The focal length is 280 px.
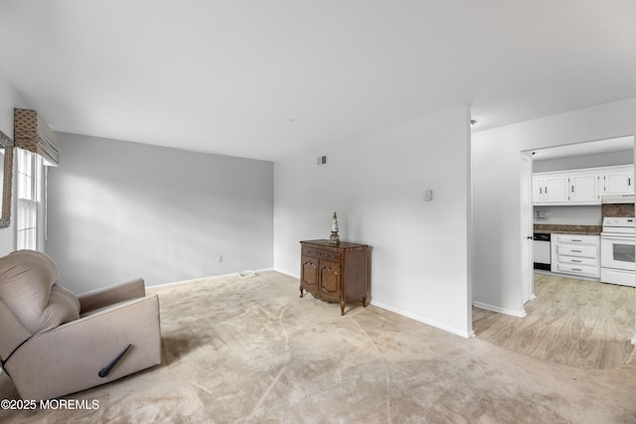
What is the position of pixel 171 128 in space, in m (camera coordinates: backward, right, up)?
(-3.79, -1.95, 1.11)

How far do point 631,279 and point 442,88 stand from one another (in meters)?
4.95

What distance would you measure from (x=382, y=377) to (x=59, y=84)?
3664mm

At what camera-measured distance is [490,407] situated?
1.85m

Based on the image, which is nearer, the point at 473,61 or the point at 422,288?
the point at 473,61

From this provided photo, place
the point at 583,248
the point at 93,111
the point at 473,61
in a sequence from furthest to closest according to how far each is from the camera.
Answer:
the point at 583,248 → the point at 93,111 → the point at 473,61

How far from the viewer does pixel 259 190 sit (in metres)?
5.88

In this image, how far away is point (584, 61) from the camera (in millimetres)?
2062

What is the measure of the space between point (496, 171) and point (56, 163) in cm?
546

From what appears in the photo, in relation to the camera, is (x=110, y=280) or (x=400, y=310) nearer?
(x=400, y=310)

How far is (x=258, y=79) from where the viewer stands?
2.40 m

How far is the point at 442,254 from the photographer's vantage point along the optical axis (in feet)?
10.2

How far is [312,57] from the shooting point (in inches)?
80.6

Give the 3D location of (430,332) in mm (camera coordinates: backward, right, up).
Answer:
(-3014, 1195, -1274)

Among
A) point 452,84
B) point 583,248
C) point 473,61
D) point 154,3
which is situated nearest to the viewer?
point 154,3

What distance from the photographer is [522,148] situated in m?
3.44

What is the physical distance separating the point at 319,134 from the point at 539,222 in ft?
17.7

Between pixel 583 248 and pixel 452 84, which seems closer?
pixel 452 84

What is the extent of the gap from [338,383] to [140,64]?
280 cm

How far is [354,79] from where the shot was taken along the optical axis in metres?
2.41

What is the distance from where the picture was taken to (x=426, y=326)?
3.17 meters

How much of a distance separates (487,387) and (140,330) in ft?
8.53

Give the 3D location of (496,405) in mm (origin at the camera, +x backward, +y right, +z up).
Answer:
(-1869, 1172, -1274)
